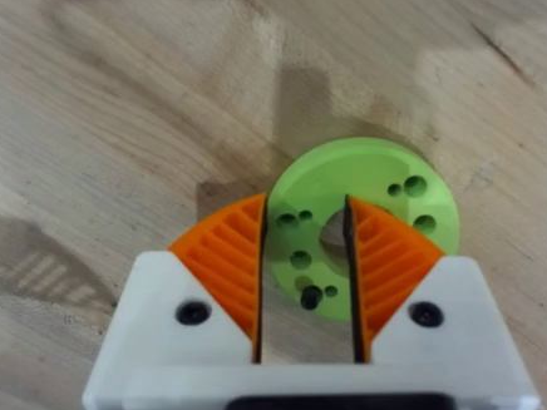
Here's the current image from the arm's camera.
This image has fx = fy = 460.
### depth of the lime disc at 375,168
Use a full sentence.
As far as I can tell, the lime disc at 375,168 is 19.7 cm from the camera.

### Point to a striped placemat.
I can't see the striped placemat here.

### Could you estimate how far pixel 148,187 is from the camera? Use a full sentence.
Looking through the camera, pixel 148,187 is about 21.8 cm away.

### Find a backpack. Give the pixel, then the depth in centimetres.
I can't tell, because I don't see any backpack.

